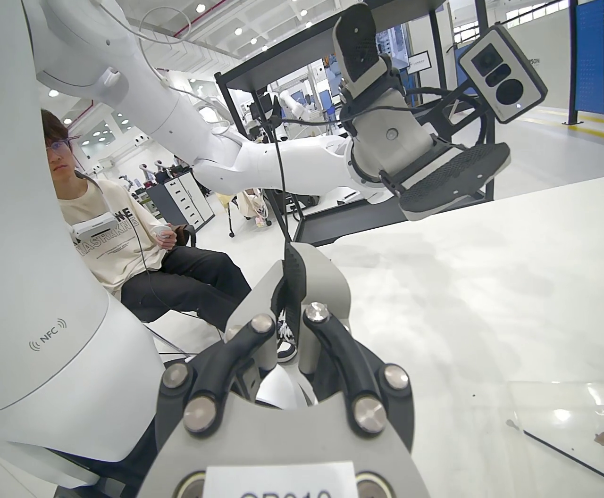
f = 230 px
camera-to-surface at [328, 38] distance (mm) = 611
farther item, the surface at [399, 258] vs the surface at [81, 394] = surface at [399, 258]
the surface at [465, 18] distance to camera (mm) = 2447
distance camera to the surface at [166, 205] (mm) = 2740
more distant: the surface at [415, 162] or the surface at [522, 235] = surface at [522, 235]
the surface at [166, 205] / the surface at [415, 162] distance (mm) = 3052
